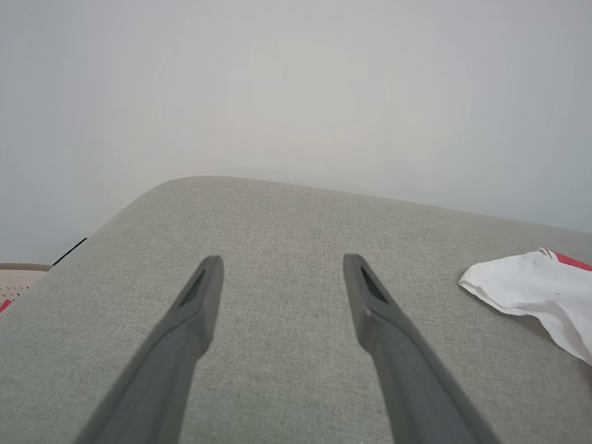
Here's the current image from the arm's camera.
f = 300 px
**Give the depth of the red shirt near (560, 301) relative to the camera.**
~9.9 inches

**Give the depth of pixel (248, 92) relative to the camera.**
~20.2 inches

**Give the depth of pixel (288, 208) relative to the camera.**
~14.5 inches

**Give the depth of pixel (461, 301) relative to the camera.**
~10.0 inches

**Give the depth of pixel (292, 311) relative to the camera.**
~9.5 inches

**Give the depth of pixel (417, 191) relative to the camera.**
~22.8 inches

